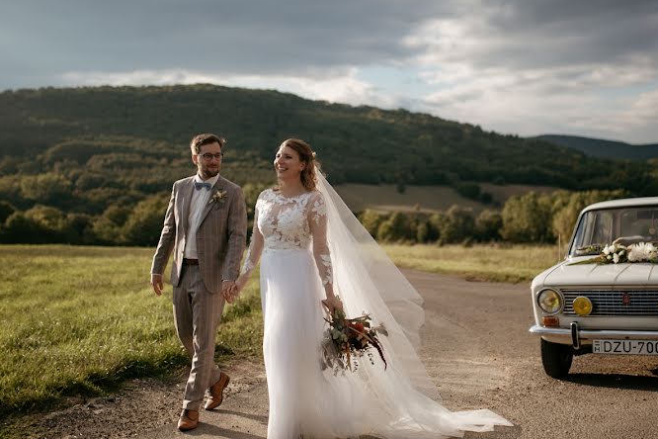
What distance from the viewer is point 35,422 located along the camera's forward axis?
5828 millimetres

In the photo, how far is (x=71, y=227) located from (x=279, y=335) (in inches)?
2124

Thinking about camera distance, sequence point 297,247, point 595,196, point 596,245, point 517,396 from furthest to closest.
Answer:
point 595,196 → point 596,245 → point 517,396 → point 297,247

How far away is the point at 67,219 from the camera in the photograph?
5628 centimetres

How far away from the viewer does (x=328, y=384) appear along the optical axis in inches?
206

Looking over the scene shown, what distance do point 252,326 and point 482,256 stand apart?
21917 mm

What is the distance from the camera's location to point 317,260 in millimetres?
5457

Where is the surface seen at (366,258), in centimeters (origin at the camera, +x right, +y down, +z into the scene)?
(35, 36, 610)

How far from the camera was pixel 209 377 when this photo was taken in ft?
19.6

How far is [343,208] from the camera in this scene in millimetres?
6294

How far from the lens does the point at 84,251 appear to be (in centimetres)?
3629

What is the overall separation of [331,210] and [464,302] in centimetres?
921

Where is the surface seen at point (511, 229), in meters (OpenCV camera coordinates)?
(18.64, 1.07, 66.15)

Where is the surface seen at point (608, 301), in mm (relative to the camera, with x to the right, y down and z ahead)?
(2935, 858, 6755)

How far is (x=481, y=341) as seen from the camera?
9.70 metres

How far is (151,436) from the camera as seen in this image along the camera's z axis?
5492 mm

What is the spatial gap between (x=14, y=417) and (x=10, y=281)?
578 inches

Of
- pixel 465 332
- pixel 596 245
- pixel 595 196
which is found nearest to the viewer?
pixel 596 245

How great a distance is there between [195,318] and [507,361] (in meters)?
4.34

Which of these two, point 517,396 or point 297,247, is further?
point 517,396

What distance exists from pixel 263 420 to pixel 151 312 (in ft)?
19.6

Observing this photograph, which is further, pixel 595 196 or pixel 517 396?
pixel 595 196

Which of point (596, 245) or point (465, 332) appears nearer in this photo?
point (596, 245)
